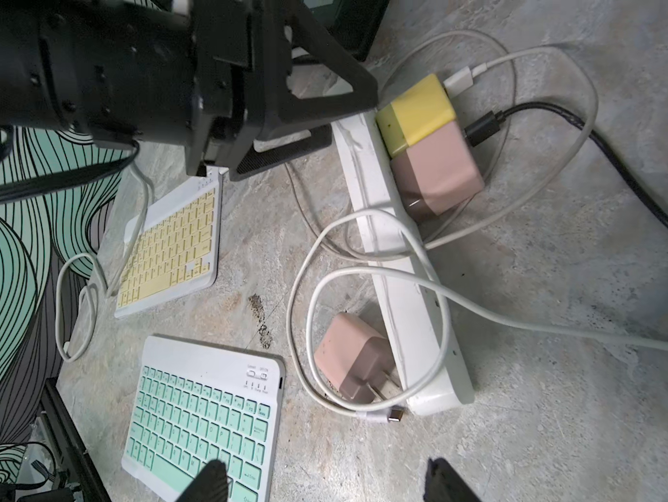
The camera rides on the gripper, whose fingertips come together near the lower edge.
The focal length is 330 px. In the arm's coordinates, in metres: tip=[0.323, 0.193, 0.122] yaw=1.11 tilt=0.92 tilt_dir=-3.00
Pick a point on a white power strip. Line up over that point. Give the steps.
White power strip: pixel (409, 306)
Where the gripper would land: (448, 430)
Gap right in the image ≈ -0.003 m
Gap up in the image ≈ 0.061 m
Image right, in the arm's axes = (cos(yaw), sin(yaw)) = (cos(1.11), sin(1.11)) = (0.445, 0.896)
Image up, in the arm's axes = (-sin(yaw), cos(yaw)) = (-0.896, 0.445)
Move = gap right × image right + gap up × image up = -0.003 × (0.445, 0.896) + 0.061 × (-0.896, 0.445) = (-0.056, 0.024) m
Target = tip + move = (0.323, 0.193) + (-0.056, 0.024) = (0.267, 0.217) m
Length of the move = √((-0.056)² + 0.024²) = 0.061 m
Lined up before moving (within 0.02 m)? 0.061 ≥ 0.02, so no
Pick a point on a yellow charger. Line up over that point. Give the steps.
Yellow charger: pixel (419, 111)
Where the gripper would land: (448, 430)
Gap right in the image ≈ 0.005 m, ignoring height (the point only appears left of the landing spot because of the viewpoint)
Gap up in the image ≈ 0.183 m
Image right, in the arm's axes = (cos(yaw), sin(yaw)) = (cos(1.11), sin(1.11)) = (0.445, 0.896)
Image up, in the arm's axes = (-sin(yaw), cos(yaw)) = (-0.896, 0.445)
Move = gap right × image right + gap up × image up = 0.005 × (0.445, 0.896) + 0.183 × (-0.896, 0.445) = (-0.162, 0.086) m
Target = tip + move = (0.323, 0.193) + (-0.162, 0.086) = (0.161, 0.279) m
Length of the move = √((-0.162)² + 0.086²) = 0.183 m
Lined up before moving (within 0.02 m)? 0.183 ≥ 0.02, so no
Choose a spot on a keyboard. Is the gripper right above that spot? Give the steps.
Keyboard: pixel (208, 397)
Where the gripper would land: (448, 430)
Gap right in the image ≈ -0.231 m
Gap up in the image ≈ 0.009 m
Image right, in the arm's axes = (cos(yaw), sin(yaw)) = (cos(1.11), sin(1.11)) = (0.445, 0.896)
Image up, in the arm's axes = (-sin(yaw), cos(yaw)) = (-0.896, 0.445)
Move = gap right × image right + gap up × image up = -0.231 × (0.445, 0.896) + 0.009 × (-0.896, 0.445) = (-0.111, -0.203) m
Target = tip + move = (0.323, 0.193) + (-0.111, -0.203) = (0.212, -0.010) m
Length of the move = √((-0.111)² + (-0.203)²) = 0.231 m
Lined up (within 0.02 m)? 0.231 ≥ 0.02, so no
